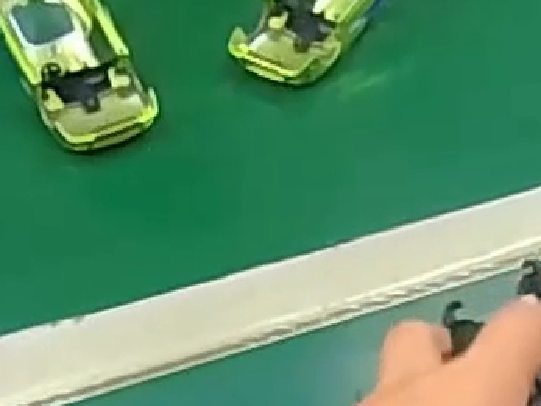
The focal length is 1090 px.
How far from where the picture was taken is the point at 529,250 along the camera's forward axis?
0.47 metres

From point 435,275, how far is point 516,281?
1.39 inches

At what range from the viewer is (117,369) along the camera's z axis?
1.437ft

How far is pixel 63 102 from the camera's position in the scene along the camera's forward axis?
0.56 m

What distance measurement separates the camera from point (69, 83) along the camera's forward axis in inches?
22.26

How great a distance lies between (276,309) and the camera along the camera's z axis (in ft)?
1.50

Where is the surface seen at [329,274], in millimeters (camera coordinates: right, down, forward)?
(26, 31, 471)

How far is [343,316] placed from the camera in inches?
17.99

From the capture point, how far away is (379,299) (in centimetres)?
46.1

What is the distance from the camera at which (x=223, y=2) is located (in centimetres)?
82.1

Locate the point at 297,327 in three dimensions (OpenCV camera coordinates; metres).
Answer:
(0.011, 0.052, 0.453)

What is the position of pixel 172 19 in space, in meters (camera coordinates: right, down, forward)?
(-0.070, -0.132, 0.806)

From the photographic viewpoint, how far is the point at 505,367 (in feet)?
0.95

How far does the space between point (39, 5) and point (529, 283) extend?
12.01 inches

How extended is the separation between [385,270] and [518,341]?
0.17m
